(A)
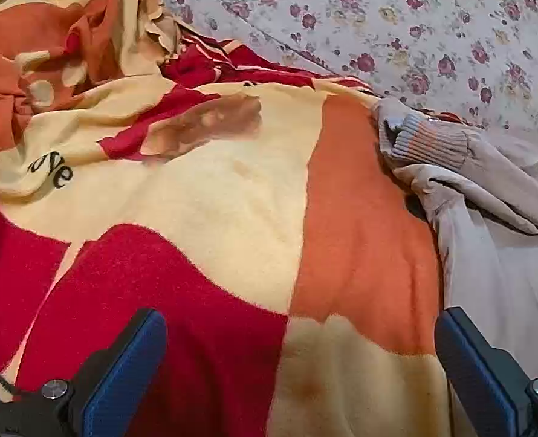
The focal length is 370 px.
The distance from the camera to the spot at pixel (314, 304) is 0.165 m.
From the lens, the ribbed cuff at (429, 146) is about 0.235 m away.
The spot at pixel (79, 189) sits 0.210 m from the camera.
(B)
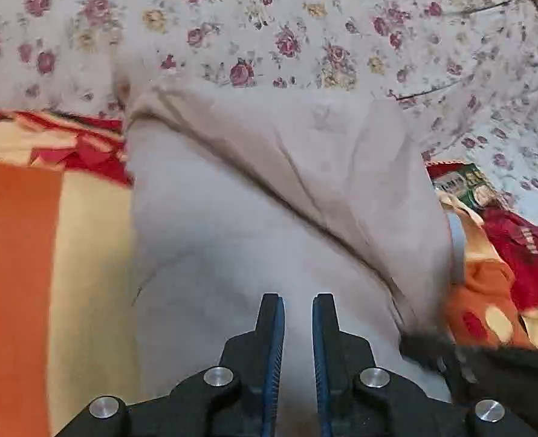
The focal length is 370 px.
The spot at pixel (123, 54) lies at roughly 0.300 m from the camera.
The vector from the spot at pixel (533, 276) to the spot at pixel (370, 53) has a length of 0.330 m.
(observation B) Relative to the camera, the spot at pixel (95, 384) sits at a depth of 0.172 m.
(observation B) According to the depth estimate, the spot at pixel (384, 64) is 0.412 m from the camera.
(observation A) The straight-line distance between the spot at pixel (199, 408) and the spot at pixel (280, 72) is 0.423 m.
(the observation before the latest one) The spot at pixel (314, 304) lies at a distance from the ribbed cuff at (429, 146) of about 0.145 m.
